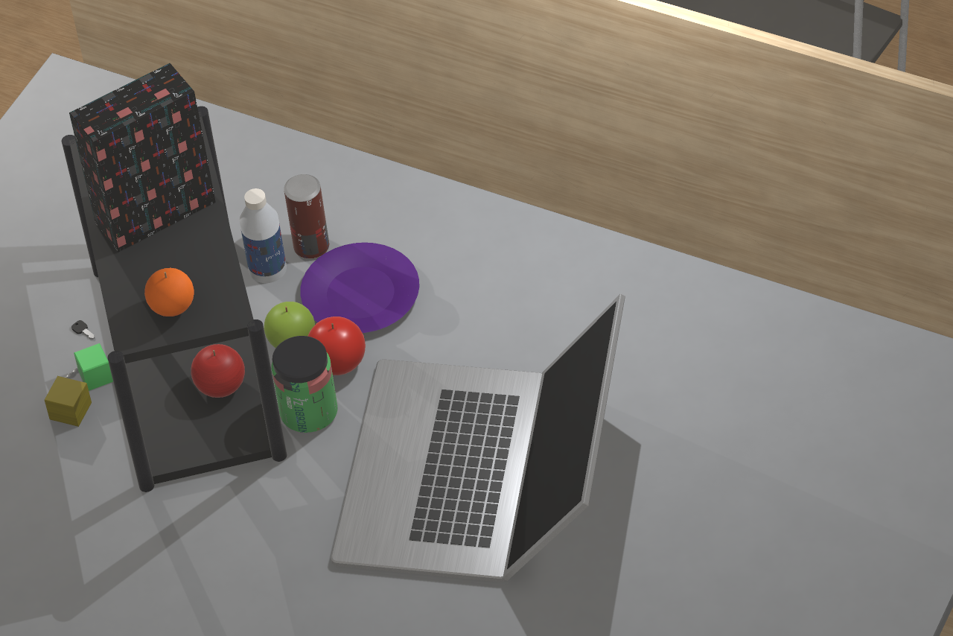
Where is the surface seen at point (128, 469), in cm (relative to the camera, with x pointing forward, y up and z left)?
(436.9, -21.1, 48.6)

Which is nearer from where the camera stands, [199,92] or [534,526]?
[534,526]

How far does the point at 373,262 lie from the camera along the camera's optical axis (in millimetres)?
4577

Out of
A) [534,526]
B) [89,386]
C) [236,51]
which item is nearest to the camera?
[534,526]

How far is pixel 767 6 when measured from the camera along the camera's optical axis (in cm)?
532.5

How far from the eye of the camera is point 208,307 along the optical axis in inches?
164.44

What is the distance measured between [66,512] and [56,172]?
647mm

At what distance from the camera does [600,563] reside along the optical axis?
421.3 cm

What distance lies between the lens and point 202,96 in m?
4.96

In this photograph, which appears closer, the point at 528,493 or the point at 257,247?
the point at 528,493

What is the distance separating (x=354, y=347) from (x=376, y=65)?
0.52 m

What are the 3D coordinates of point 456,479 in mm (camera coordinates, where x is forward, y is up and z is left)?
(4304, -222, 27)

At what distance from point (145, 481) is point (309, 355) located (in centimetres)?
28.5

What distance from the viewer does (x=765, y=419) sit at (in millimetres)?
4352

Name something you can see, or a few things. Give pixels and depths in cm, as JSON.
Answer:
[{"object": "bottle", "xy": [262, 238], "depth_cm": 450.1}, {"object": "can", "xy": [307, 216], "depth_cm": 452.3}]

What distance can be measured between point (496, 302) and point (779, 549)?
59.5 centimetres

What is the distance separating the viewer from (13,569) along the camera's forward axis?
14.011ft

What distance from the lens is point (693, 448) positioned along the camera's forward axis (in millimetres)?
4327
